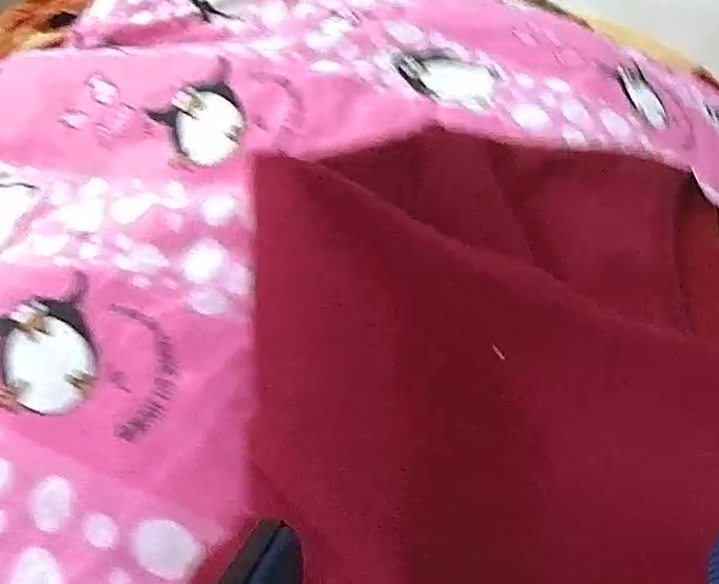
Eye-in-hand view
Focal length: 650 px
Operator: does pixel (489, 130) exceed 70 centimeters in distance from the camera
Write 1 for yes and 0 for no.
Robot: 0
Operator: I'm trying to tell which is farther from the camera, pixel (450, 295) or pixel (314, 104).
Robot: Pixel (314, 104).
Operator: In this photo, does pixel (713, 111) lie less than 20 centimeters from the point the shot was taken from? Write 1 for yes and 0 for no.
Robot: 0
Operator: What's the 3D distance pixel (697, 541) to pixel (713, 111)?
Robot: 35.1 centimeters.
Operator: What is the depth value of pixel (537, 66)?
Robot: 32.6 centimeters.
Operator: Range to pixel (603, 152)?
Robot: 24.6 centimeters.
Operator: Can you tell how far pixel (697, 541) is from the camera?
Robot: 16.8 centimeters.
